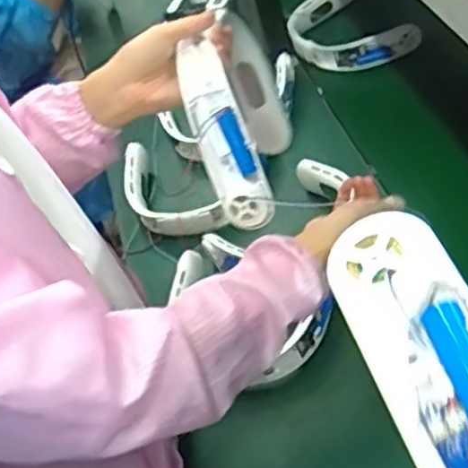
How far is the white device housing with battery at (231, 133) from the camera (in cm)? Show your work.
Endpoints: (184, 39), (260, 228)
Physical size ≈ 20.9 cm
Apparent size = √((260 − 184)² + (228 − 39)²) = 204 px
Focal length ≈ 680 px
Depth = focal length × physical size ÷ apparent size = 680 × 20.9 ÷ 204 = 69.7 cm
